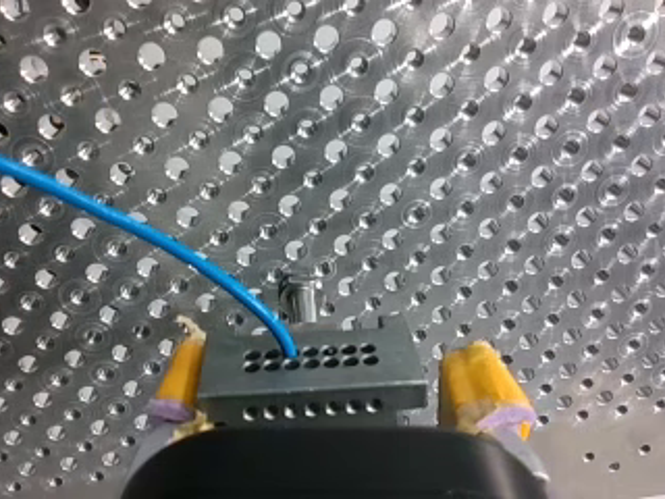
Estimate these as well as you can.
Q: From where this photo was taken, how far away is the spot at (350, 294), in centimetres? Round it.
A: It's about 27 cm away.
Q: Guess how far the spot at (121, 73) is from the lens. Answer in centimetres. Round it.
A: Close to 22 cm.
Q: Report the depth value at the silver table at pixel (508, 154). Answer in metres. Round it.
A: Maybe 0.25 m.
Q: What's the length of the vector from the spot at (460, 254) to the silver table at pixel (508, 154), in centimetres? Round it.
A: That's roughly 5 cm.
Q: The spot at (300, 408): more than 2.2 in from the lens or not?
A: yes
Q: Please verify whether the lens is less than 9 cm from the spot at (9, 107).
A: no
